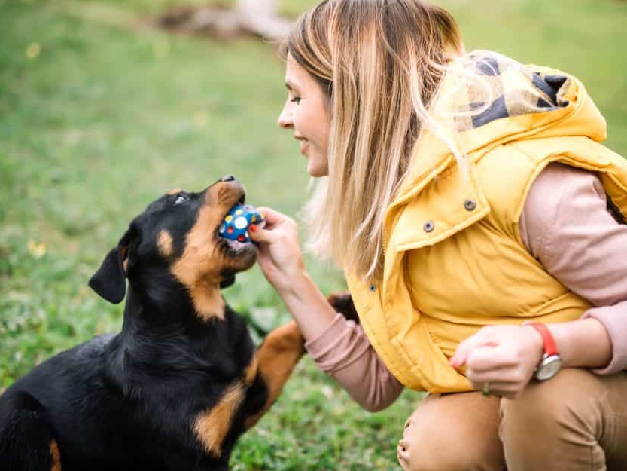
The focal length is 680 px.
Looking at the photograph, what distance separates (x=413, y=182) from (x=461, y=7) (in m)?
13.3

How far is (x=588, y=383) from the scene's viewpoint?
6.23ft

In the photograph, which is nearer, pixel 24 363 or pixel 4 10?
pixel 24 363

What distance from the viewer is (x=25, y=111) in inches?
278

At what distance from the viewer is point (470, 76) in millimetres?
2089

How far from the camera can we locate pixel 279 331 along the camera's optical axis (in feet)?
9.91

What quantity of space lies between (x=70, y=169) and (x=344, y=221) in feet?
13.7

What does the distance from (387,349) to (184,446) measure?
875 mm

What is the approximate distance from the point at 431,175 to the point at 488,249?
280mm

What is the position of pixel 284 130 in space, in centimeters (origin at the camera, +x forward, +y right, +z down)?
(807, -34, -124)

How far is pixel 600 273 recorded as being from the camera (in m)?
1.86

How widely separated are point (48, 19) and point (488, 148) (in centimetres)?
981

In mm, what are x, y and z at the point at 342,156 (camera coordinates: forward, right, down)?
(2377, 100, -276)

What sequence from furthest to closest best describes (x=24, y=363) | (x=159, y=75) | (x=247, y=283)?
(x=159, y=75)
(x=247, y=283)
(x=24, y=363)

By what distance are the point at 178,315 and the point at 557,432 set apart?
1574 mm

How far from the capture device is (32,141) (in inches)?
252

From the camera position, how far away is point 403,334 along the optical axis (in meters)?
2.19

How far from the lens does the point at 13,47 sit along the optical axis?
8.80 metres

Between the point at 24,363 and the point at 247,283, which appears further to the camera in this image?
the point at 247,283

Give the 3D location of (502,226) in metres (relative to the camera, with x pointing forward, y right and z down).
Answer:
(1.98, 0.55, -0.03)

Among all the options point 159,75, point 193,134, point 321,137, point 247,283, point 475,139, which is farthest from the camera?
point 159,75

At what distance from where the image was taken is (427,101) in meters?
2.28

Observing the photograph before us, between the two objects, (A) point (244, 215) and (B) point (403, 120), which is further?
(A) point (244, 215)
